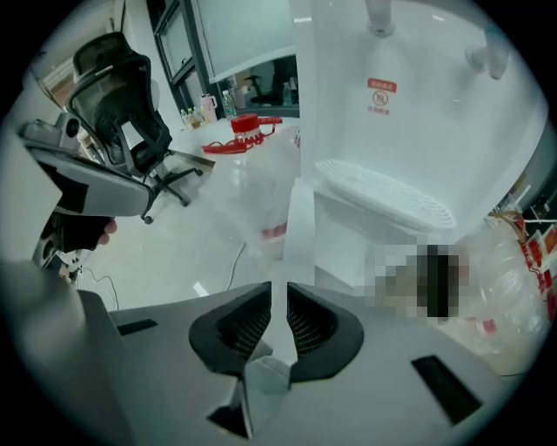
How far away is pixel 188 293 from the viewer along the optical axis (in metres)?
0.517

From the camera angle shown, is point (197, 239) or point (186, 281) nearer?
point (186, 281)

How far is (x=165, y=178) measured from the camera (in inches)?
39.39

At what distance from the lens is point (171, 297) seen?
0.506m

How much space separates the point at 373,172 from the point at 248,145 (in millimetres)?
248

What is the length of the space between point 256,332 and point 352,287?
0.500 m

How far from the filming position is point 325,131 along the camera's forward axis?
164mm

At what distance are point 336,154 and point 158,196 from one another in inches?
65.27

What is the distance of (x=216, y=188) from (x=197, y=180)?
3.447 ft

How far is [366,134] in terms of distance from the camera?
141 mm

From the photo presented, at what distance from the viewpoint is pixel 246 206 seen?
31.4 cm

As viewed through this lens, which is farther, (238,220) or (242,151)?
(238,220)

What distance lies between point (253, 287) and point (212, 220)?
2.546ft

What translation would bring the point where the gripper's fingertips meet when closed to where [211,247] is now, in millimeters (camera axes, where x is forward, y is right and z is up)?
(546, -360, -97)

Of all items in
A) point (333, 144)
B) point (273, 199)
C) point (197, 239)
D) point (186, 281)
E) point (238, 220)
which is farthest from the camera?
point (197, 239)

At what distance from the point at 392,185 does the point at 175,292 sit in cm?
89.9

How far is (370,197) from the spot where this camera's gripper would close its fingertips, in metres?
0.157

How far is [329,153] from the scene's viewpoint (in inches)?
7.55

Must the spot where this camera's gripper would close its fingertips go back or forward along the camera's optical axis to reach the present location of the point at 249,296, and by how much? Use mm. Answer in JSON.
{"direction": "back", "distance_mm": 23}

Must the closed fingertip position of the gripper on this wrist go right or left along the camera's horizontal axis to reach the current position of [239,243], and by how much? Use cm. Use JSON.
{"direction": "left", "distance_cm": 19.3}

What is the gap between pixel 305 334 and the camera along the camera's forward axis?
0.078 meters

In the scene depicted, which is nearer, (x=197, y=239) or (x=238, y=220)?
(x=238, y=220)

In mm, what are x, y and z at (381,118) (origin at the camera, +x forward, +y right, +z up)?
(114, 128, 128)

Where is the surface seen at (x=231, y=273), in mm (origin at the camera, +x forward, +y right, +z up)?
(557, -216, -243)

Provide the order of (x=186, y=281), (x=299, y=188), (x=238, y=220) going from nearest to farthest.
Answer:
(x=299, y=188) → (x=238, y=220) → (x=186, y=281)

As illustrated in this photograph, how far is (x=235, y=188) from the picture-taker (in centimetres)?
28.6

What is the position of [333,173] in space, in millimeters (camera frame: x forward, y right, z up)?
(183, 82, 70)
